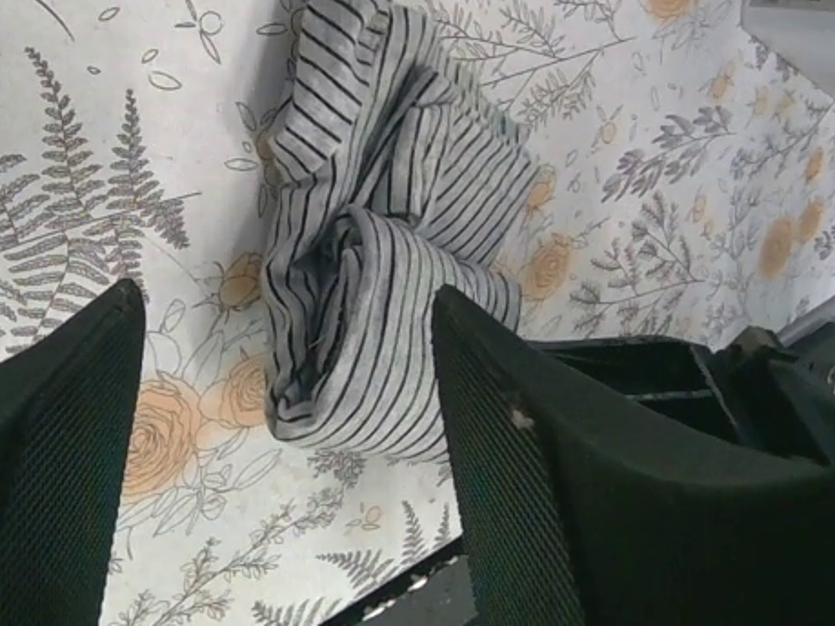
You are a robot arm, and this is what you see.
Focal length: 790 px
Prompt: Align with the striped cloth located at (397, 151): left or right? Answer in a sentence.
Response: The striped cloth located at (397, 151) lies to the gripper's right.

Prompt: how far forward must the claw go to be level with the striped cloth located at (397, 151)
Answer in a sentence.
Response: The gripper's remaining advance to be level with the striped cloth located at (397, 151) is 81 millimetres.

